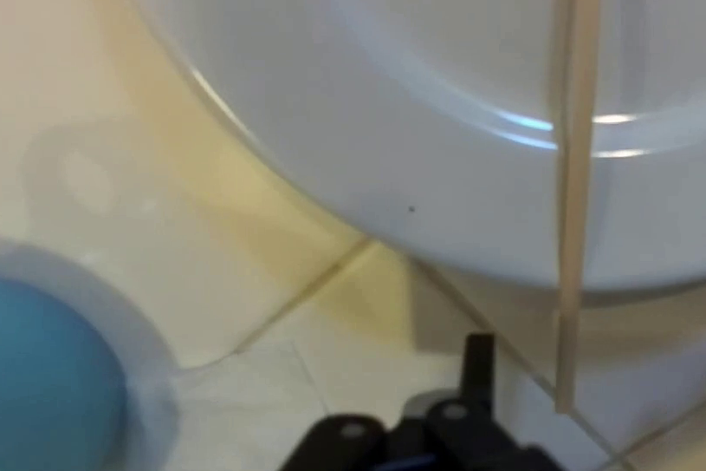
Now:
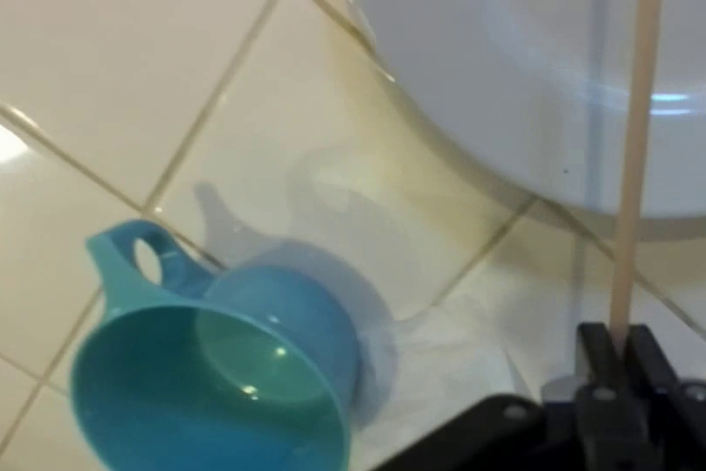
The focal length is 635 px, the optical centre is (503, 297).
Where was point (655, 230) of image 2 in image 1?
[532, 292]
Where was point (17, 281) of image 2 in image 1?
out of view
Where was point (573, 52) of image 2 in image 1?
[437, 46]
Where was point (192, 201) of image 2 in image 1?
out of view
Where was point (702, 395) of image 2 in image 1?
on the gripper
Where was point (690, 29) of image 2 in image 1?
[599, 41]
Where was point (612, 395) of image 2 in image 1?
on the gripper
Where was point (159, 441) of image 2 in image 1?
out of view
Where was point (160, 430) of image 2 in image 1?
out of view
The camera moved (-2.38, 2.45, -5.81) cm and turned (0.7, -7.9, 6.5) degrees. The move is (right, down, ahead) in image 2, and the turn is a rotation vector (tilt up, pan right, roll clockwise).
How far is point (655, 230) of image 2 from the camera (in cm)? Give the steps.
Match in image 1: (532, 292)
Lens distortion: small
With the camera's turn undone = (532, 292) rotated by (-0.7, 7.9, -6.5) degrees = (620, 291)
Disparity in y = 291 − 230 = 61 px
Pixels from centre = 291 − 297 = -6 px
Depth = (focal length × move down − pixels from centre × move ahead) ÷ disparity = (635 × 2.45 − (-6) × (-5.81)) ÷ 61 = (1555.75 − 34.86) ÷ 61 = 1520.89 ÷ 61 = 24.9 cm
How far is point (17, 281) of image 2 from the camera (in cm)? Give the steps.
Match in image 1: out of view, so can't triangulate
Depth by eye ≈ 27.5 cm
